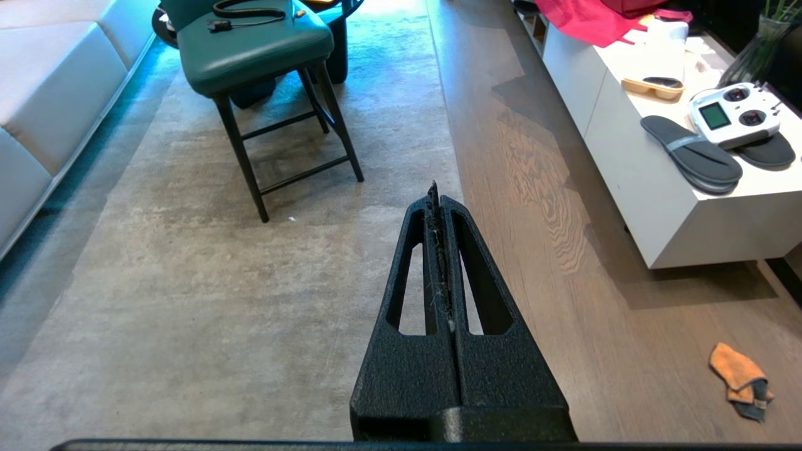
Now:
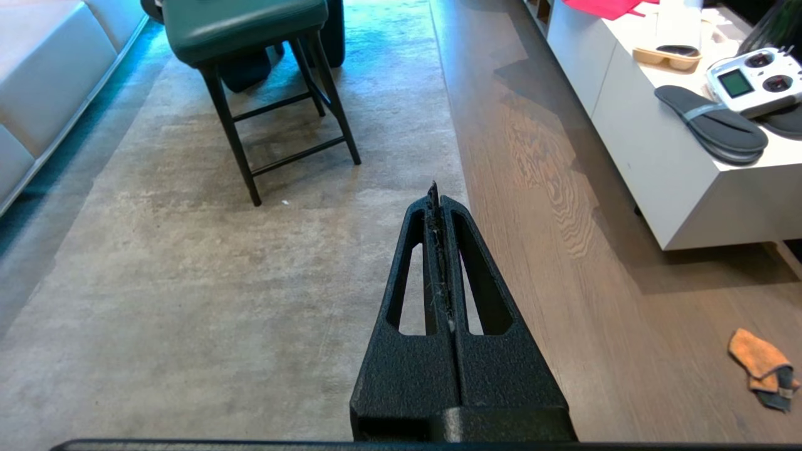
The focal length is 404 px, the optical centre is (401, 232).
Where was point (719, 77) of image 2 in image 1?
[700, 109]
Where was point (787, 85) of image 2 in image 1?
[761, 119]
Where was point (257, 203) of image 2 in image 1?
[265, 219]
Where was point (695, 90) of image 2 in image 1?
[678, 121]
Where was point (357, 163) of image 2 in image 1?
[360, 180]
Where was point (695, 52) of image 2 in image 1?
[679, 84]
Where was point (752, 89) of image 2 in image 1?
[729, 122]
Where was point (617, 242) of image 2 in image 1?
[607, 259]
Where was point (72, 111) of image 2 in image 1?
[86, 129]
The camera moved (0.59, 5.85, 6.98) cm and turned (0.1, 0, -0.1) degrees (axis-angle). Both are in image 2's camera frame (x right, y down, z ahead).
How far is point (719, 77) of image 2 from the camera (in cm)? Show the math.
In image 1: (700, 109)
Lens distortion: small
Corrected for the turn = (700, 109) rotated by (-0.1, 0, 0.1) degrees = (700, 110)
Shift in y = 110 − 77 = 33 px
Pixels from centre = 110 − 232 = -122 px
Depth = (focal length × move down − pixels from centre × move ahead) / shift = (404 × 5.85 − (-122) × 6.98) / 33 = (2363.4 − (-851.56)) / 33 = 3214.96 / 33 = 97.4 cm
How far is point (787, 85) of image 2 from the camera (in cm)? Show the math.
In image 1: (761, 119)
Lens distortion: small
Corrected for the turn = (761, 119) rotated by (-0.1, 0, 0.1) degrees = (761, 120)
Shift in y = 120 − 85 = 35 px
Pixels from centre = 120 − 232 = -112 px
Depth = (focal length × move down − pixels from centre × move ahead) / shift = (404 × 5.85 − (-112) × 6.98) / 35 = (2363.4 − (-781.76)) / 35 = 3145.16 / 35 = 89.9 cm
